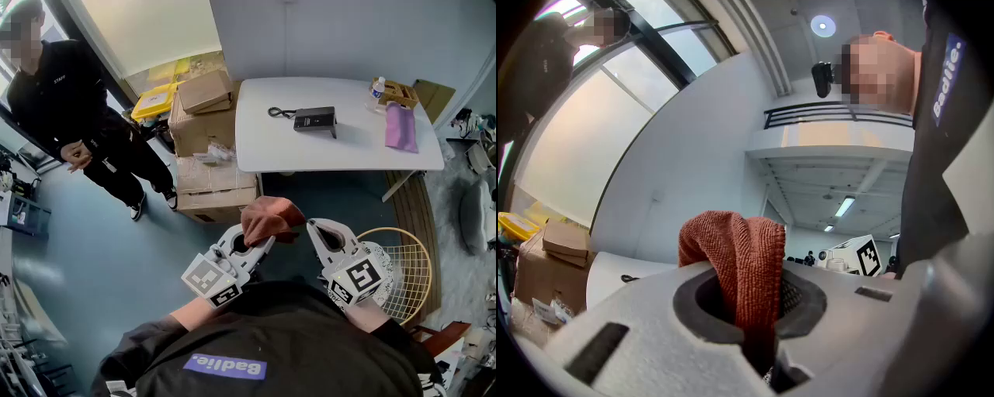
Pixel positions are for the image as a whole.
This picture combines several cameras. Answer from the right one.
Prompt: What's the camera depth reading for the cloth at (742, 257)?
A: 3 inches
B: 9 inches
C: 15 inches
D: 5 inches
Response: A

Prompt: At what distance from the camera does the spot at pixel (702, 162) appear?
A: 67 inches
B: 46 inches
Response: B

Prompt: How far from the camera would you say the spot at pixel (720, 166) is?
A: 55 inches
B: 84 inches
Response: A

Prompt: what's the real distance the cloth at (742, 257) to the spot at pixel (812, 141)
A: 121 inches
B: 229 inches
C: 64 inches
Response: C

